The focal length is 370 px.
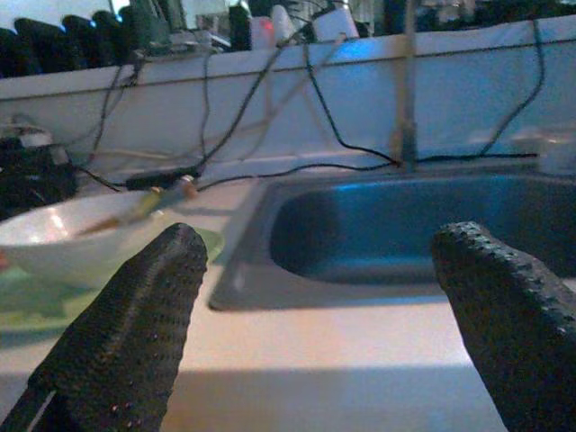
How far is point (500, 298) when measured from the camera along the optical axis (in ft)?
0.236

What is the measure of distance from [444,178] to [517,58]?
248 mm

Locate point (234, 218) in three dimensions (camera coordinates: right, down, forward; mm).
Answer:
(-77, 4, 510)

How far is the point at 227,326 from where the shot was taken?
0.882ft

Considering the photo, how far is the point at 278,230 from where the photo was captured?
494 mm

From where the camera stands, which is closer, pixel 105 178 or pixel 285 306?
pixel 285 306

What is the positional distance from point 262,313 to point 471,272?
21.7 centimetres

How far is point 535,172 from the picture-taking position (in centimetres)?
58.8

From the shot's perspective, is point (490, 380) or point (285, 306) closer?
point (490, 380)

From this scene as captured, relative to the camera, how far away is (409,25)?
0.570 m

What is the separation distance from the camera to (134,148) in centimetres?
72.1

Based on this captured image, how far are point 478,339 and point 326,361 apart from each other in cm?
15.9

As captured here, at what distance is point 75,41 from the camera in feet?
2.353

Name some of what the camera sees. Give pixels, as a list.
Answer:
- light wall [469,89]

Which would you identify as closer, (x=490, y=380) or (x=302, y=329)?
(x=490, y=380)

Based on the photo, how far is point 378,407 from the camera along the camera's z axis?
23.5 cm

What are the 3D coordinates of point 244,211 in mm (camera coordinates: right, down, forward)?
(-66, -7, 537)

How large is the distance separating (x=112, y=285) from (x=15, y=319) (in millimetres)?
291
